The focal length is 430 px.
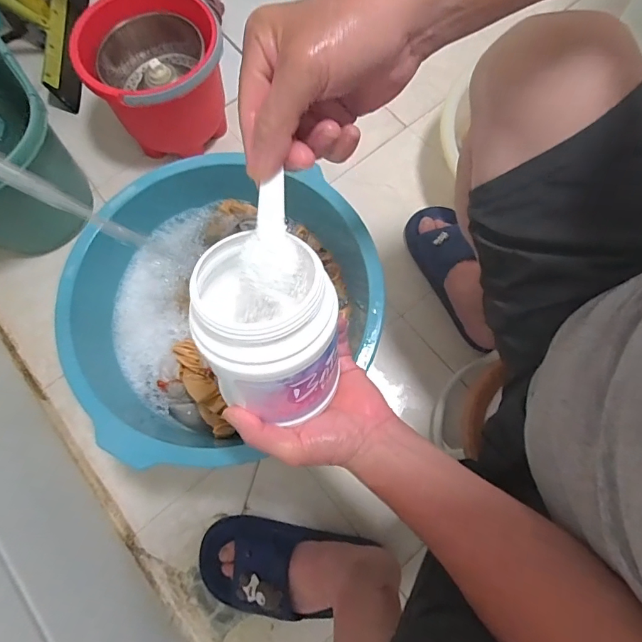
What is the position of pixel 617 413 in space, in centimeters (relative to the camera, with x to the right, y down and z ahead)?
(18.7, 5.8, 28.2)

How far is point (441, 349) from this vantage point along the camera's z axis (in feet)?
2.56

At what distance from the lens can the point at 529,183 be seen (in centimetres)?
38.8

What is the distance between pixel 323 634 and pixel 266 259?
63.5 centimetres

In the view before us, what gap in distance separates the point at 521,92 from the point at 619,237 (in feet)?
0.50

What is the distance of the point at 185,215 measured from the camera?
624 mm

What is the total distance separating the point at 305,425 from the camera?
0.37 m

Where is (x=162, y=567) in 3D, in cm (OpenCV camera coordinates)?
(-24.7, 38.3, 67.6)

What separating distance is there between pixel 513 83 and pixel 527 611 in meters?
0.40

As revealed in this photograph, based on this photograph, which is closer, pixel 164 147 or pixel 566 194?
pixel 566 194

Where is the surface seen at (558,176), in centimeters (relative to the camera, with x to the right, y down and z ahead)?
(20.6, -12.6, 37.6)

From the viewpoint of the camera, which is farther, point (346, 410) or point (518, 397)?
point (518, 397)

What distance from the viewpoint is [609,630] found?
0.922ft

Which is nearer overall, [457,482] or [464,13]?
[464,13]

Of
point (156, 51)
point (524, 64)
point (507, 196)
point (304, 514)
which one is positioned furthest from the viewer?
point (156, 51)

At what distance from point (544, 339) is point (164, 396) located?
0.47 m

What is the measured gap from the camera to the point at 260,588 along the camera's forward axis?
1.963 feet

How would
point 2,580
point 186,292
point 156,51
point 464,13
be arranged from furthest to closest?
point 156,51 → point 186,292 → point 2,580 → point 464,13

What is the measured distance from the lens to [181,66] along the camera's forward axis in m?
0.79

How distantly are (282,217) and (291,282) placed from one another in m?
0.04

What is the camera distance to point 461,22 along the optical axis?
0.848ft

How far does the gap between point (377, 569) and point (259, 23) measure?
24.11 inches

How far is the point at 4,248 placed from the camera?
770 mm
